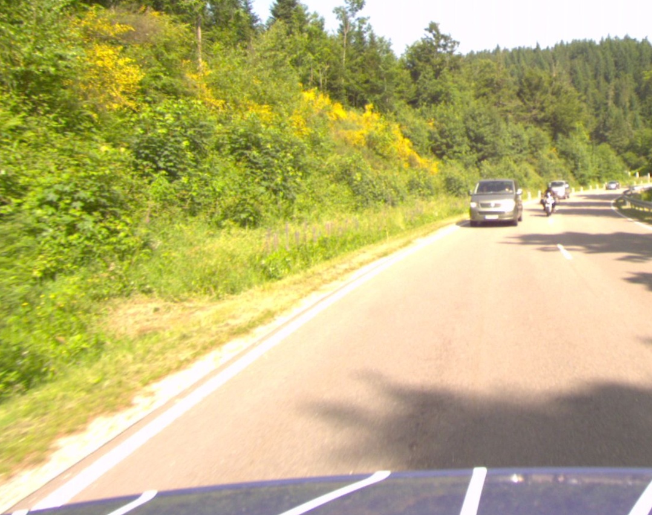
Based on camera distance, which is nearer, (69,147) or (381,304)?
(381,304)

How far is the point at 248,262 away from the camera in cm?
1196

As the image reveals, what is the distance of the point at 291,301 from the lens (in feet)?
29.5

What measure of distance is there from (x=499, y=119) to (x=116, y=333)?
61.4 metres

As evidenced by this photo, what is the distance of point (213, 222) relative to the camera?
49.1 feet

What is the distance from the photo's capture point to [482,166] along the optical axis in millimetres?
60991

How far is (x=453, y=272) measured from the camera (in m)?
10.9

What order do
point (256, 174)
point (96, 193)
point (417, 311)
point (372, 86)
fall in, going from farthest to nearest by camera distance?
point (372, 86)
point (256, 174)
point (96, 193)
point (417, 311)

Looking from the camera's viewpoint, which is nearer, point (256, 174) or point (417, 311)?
point (417, 311)

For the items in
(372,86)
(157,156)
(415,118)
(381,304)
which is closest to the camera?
(381,304)

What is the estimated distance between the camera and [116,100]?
13.4m

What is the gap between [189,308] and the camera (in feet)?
34.6

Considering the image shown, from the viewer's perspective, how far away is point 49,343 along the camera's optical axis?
793 centimetres

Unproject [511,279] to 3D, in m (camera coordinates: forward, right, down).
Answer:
(9.56, 3.35, 0.44)

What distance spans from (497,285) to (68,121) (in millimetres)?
10248

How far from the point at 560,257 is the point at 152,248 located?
8441mm

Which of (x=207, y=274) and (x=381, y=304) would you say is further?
(x=207, y=274)

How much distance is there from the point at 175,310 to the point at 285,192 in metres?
9.29

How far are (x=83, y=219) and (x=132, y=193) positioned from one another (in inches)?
107

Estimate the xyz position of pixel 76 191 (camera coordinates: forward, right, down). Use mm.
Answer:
(10559, -3897, -1148)

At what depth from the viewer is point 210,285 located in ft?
35.6

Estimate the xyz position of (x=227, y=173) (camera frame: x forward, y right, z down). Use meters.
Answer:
(18.88, -2.88, -2.72)

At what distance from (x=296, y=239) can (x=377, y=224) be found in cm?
672
